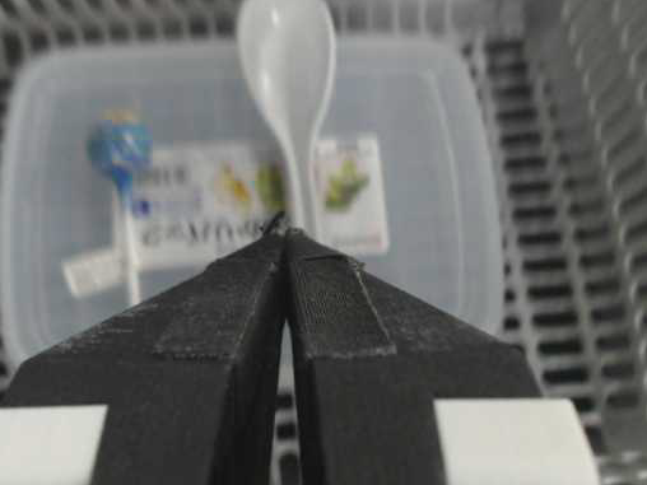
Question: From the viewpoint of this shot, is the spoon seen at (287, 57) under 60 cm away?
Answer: yep

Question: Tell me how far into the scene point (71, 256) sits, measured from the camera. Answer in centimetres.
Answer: approx. 33 cm

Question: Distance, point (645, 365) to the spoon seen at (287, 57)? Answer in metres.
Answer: approx. 0.22 m

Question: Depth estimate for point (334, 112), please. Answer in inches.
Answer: approx. 14 in

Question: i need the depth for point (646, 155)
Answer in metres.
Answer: approx. 0.38 m

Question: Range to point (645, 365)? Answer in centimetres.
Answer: approx. 38 cm

